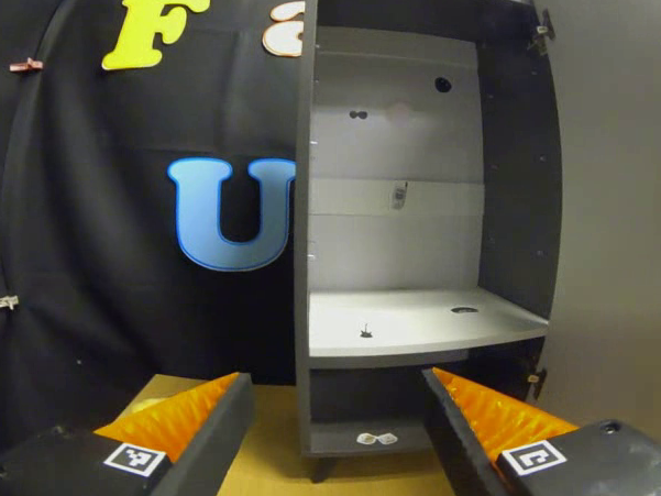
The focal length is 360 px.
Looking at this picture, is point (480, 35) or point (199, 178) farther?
point (199, 178)

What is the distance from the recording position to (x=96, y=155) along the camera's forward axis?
78.3cm

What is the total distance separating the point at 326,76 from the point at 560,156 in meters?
0.52

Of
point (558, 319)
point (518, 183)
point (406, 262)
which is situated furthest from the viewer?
point (406, 262)

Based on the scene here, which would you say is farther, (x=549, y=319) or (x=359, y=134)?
(x=359, y=134)

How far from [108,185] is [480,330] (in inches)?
37.24

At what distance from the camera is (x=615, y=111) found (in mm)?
292

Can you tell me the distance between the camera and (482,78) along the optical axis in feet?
2.21

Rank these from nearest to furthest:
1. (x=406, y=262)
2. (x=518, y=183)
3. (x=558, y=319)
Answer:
1. (x=558, y=319)
2. (x=518, y=183)
3. (x=406, y=262)

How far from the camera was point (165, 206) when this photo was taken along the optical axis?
856 millimetres

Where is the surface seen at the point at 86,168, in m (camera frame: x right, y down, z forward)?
(-0.670, -0.225, 0.773)

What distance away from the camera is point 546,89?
1.457 feet

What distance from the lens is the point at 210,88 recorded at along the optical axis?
0.83 metres

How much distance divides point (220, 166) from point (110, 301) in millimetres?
538

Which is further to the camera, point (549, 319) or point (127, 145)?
point (127, 145)

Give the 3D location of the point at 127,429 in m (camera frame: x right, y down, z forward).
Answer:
(-0.065, 0.069, 0.087)

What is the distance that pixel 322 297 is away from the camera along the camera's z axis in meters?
0.70

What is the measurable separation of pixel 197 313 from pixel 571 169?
927 mm

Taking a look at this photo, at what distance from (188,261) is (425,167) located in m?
0.65

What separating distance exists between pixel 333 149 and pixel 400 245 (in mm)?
279

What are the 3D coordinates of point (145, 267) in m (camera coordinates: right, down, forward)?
(-0.499, 0.072, 0.863)

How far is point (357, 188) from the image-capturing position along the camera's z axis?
732 millimetres

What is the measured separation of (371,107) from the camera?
70.5 cm
